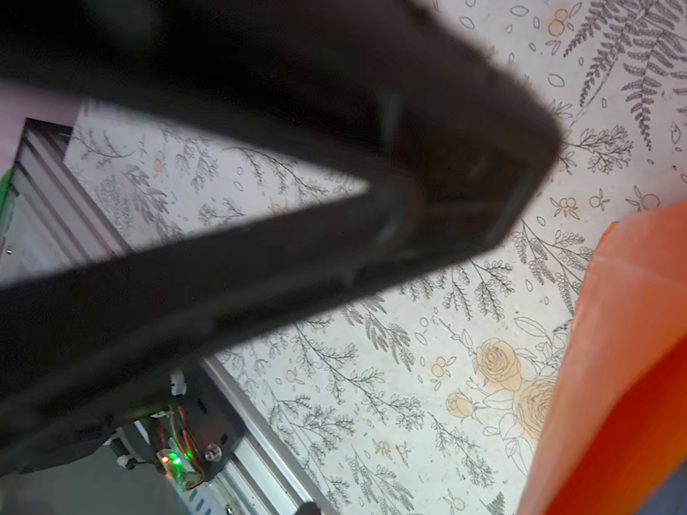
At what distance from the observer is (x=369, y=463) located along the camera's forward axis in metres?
0.308

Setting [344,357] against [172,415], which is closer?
[344,357]

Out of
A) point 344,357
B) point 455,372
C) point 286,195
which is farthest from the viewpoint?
point 286,195

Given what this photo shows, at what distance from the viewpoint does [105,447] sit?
0.496m

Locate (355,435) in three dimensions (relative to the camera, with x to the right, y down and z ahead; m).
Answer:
(0.011, 0.128, 0.315)

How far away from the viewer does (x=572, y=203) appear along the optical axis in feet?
0.740

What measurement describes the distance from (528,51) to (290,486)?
349 millimetres

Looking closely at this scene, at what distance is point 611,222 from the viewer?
0.214 m

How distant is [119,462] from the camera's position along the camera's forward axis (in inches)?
18.08

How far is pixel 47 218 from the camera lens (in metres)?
0.536

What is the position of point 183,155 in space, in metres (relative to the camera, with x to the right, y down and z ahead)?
(-0.136, -0.083, 0.412)

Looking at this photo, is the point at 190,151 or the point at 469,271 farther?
the point at 190,151

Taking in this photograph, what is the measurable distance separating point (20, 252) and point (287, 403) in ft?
1.357

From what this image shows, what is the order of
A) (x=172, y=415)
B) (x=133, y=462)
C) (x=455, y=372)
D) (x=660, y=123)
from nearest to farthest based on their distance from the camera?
1. (x=660, y=123)
2. (x=455, y=372)
3. (x=172, y=415)
4. (x=133, y=462)

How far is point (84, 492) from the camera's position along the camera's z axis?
52.3 cm

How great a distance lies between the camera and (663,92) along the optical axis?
0.199 metres

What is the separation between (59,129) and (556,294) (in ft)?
1.827

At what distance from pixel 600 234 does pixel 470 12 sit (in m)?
0.150

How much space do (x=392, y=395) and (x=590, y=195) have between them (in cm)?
18.2

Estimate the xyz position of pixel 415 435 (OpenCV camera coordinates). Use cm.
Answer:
(5.3, 11.9, 28.6)

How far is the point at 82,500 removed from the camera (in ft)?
1.725

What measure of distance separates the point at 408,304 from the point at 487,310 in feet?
0.186

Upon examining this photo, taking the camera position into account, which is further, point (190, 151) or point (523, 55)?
point (190, 151)
